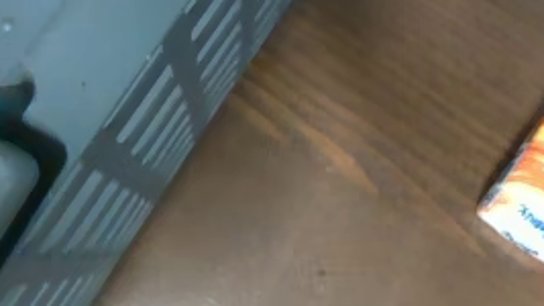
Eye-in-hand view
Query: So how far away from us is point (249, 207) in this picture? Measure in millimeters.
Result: It's roughly 380 millimeters from the lens.
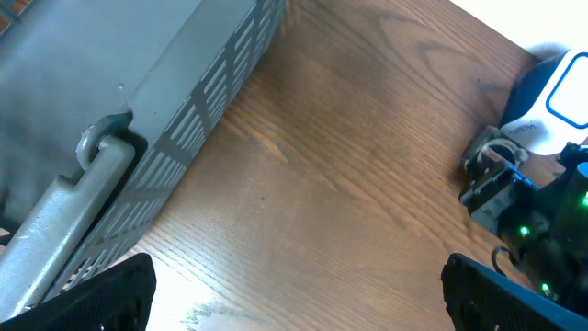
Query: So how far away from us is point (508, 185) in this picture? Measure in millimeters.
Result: It's roughly 311 millimeters from the lens.
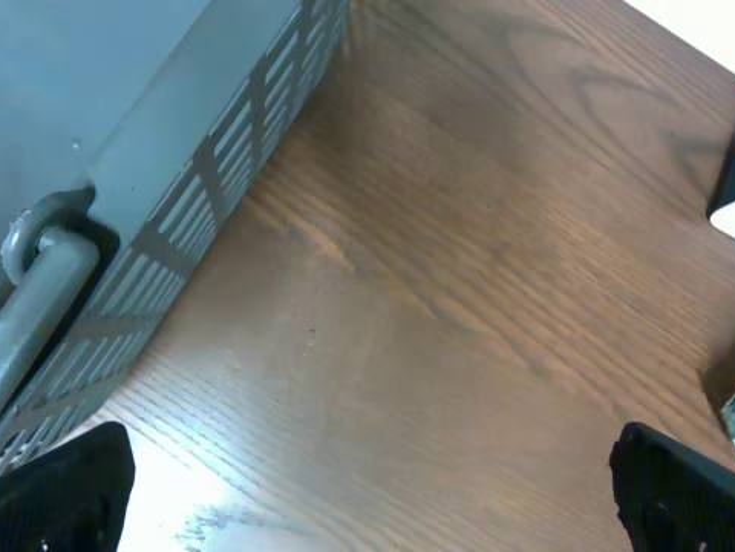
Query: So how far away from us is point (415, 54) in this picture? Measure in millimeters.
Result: It's roughly 422 millimeters from the lens.
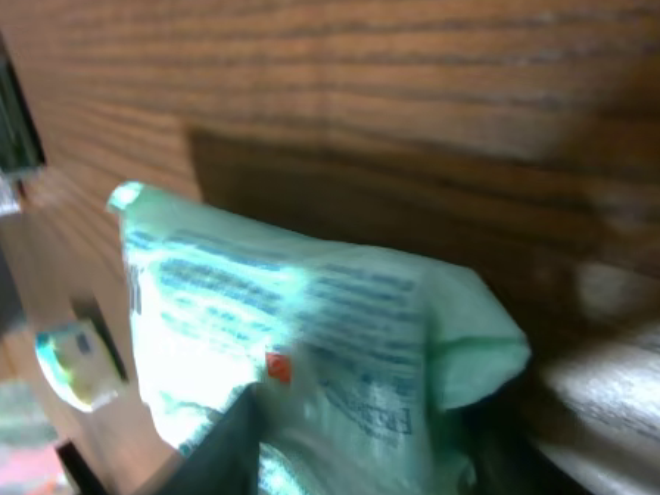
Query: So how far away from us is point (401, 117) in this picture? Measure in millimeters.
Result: It's roughly 87 millimeters from the lens.
